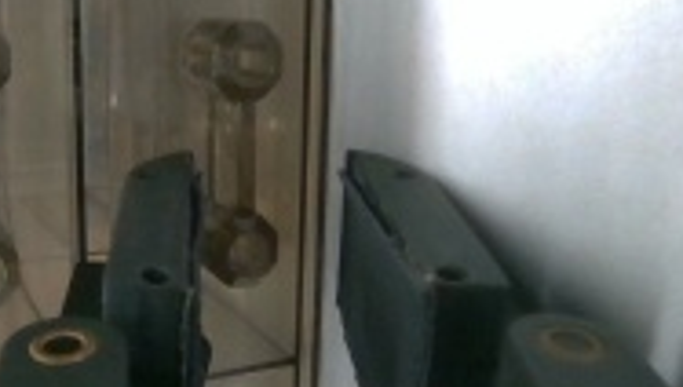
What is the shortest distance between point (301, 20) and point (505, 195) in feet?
0.128

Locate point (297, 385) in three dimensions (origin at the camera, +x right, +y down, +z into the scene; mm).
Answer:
(-7, 30, 126)

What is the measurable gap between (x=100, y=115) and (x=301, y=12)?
32 mm

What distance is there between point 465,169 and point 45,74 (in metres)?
0.052

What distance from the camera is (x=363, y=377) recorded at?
0.289 ft

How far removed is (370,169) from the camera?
0.098 meters

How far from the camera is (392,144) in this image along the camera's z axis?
0.351 ft

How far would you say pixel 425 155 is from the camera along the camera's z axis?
0.323ft

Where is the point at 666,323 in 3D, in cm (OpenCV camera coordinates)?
(2.9, 1.2, 7.8)

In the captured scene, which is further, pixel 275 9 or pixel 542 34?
pixel 275 9

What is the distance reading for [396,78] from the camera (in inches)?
4.21

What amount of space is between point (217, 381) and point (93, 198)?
0.117 ft

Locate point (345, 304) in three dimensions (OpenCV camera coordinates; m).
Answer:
(0.000, 0.013, 0.095)

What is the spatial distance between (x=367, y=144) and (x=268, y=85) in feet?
0.052

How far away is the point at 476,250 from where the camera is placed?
8.1 cm

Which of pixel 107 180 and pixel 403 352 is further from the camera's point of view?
pixel 107 180

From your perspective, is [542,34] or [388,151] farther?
[388,151]

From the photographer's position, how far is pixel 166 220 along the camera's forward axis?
8.1 cm

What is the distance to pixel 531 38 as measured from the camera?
0.288ft

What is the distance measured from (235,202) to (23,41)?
0.035 m

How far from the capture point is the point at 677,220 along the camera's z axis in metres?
0.076
